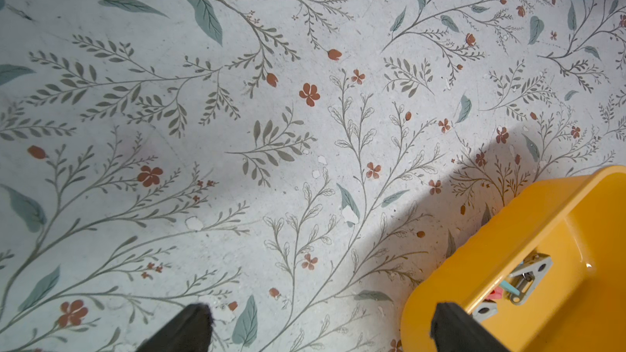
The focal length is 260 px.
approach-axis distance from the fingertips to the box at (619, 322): 0.107 m
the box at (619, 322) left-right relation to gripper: Right
